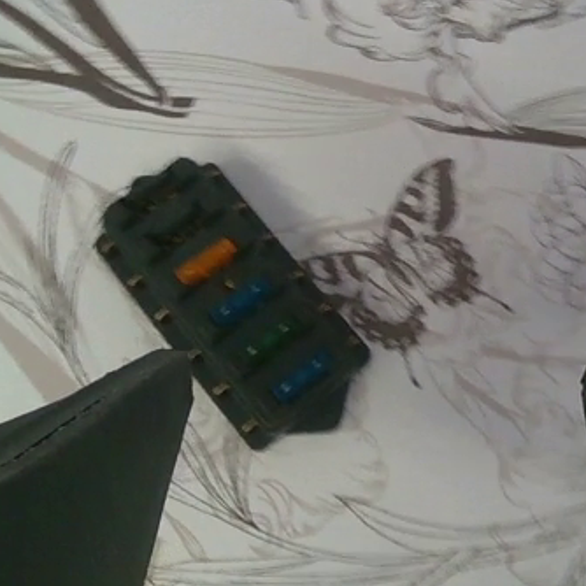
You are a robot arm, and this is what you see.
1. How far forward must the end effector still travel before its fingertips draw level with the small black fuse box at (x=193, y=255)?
Roughly 6 cm.
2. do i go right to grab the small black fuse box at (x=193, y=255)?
No.
